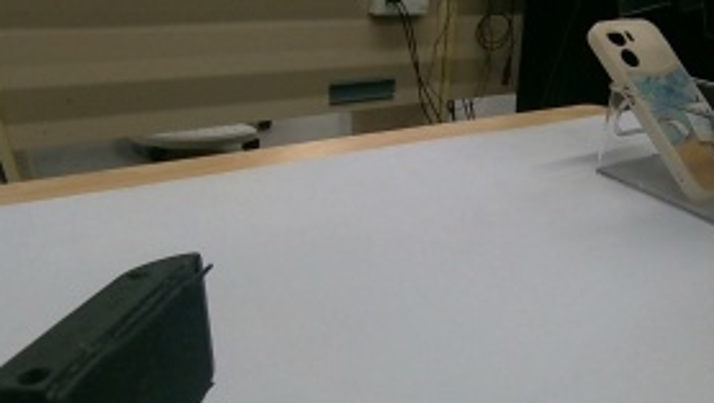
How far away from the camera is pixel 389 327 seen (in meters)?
0.268

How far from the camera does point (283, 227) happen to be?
0.364 meters

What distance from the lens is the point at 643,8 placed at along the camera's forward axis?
1.252 ft

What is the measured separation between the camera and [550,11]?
145.2cm

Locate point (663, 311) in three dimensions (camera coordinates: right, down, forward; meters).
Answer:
(0.162, 0.058, 0.277)

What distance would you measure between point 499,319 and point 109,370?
0.765 ft

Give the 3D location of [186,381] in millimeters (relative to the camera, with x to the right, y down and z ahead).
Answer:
(-25, 27, 83)

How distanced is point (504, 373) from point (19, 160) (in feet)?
4.631

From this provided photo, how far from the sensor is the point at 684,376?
232 millimetres

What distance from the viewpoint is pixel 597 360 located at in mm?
243

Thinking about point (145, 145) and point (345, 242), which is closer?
point (345, 242)

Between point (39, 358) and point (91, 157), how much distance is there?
7.047 ft

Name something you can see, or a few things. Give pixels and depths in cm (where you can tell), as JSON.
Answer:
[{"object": "small clear stand", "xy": [622, 127]}, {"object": "beige phone case", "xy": [671, 109], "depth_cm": 42.2}]

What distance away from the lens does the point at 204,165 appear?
510 millimetres

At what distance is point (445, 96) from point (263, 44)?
610mm

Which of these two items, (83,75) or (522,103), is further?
(522,103)

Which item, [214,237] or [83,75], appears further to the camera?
[83,75]

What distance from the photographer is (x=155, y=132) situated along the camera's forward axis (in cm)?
146.6
